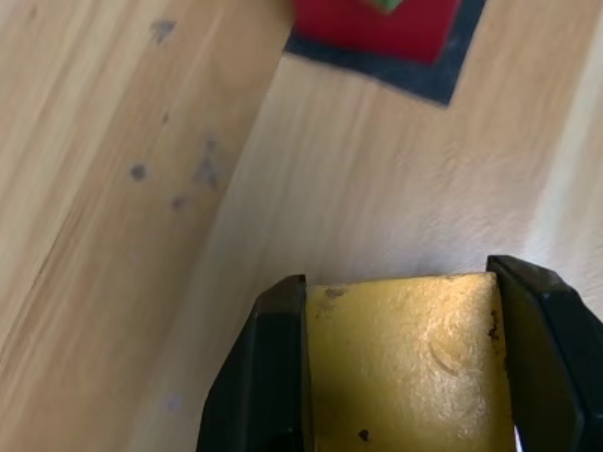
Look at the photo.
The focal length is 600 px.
Which would the camera see as farther away: the spot at pixel [519, 427] or the spot at pixel [558, 161]?
the spot at pixel [558, 161]
Say the depth of the yellow block at [408, 382].
11.3 centimeters
Measure the spot at pixel [62, 171] to the yellow block at [408, 382], straight line.
11.1 centimeters
